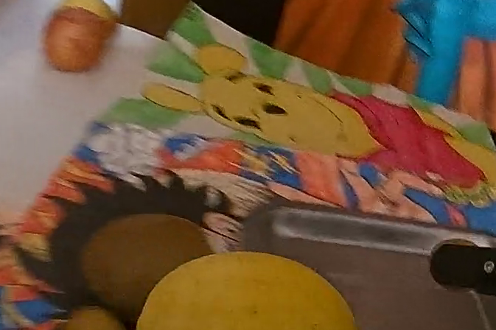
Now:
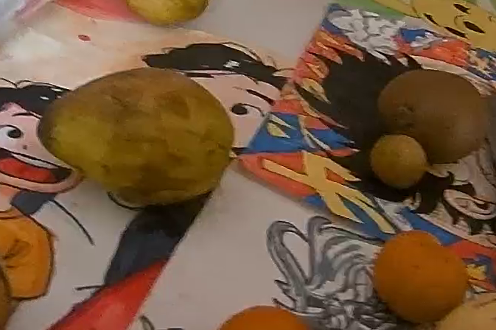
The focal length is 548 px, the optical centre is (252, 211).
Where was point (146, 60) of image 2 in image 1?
out of view
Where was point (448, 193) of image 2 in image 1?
out of view
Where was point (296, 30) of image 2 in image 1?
[43, 165]
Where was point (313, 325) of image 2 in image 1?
out of view
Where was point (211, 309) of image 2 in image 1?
out of view
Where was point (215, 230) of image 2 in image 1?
out of view
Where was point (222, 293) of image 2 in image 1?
out of view
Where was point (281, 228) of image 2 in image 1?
out of view
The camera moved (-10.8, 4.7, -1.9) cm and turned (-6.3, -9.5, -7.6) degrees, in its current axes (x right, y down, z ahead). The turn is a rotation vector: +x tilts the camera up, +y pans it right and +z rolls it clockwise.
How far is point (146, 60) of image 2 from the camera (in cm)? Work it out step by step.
Match in image 1: out of view, so can't triangulate
Estimated depth: about 30.3 cm
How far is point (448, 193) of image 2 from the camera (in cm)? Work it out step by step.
Match in image 1: out of view, so can't triangulate
Estimated depth: about 27.8 cm
